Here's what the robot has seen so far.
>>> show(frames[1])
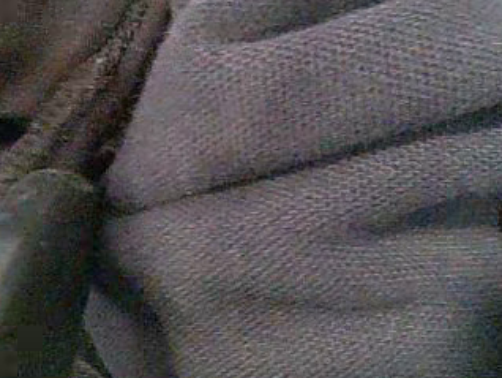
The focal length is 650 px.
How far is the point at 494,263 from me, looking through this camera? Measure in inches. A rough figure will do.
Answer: About 3 inches.
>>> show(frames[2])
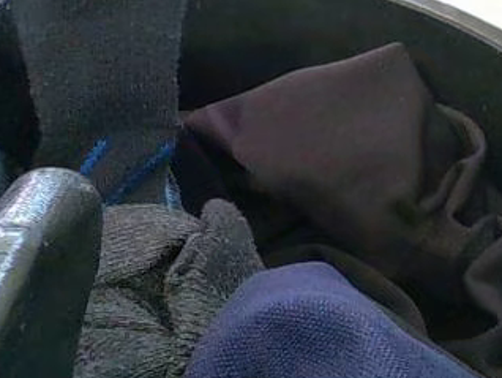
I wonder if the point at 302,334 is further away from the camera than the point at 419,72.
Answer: No.
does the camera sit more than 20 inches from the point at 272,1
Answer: No.
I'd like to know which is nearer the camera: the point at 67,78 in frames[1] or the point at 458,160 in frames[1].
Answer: The point at 458,160 in frames[1].
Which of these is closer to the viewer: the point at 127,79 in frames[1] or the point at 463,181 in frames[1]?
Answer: The point at 463,181 in frames[1].
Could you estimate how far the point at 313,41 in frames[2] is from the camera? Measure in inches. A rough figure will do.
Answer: About 9 inches.
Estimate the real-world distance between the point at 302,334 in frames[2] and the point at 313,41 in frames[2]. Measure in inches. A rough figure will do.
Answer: About 6 inches.
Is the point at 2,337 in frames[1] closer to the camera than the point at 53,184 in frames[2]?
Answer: Yes.
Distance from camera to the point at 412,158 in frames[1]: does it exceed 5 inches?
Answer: No.
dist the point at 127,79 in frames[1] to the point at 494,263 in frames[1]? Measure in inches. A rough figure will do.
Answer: About 3 inches.
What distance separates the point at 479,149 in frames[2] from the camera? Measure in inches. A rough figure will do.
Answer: About 8 inches.
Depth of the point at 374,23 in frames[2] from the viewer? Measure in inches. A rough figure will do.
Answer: About 8 inches.
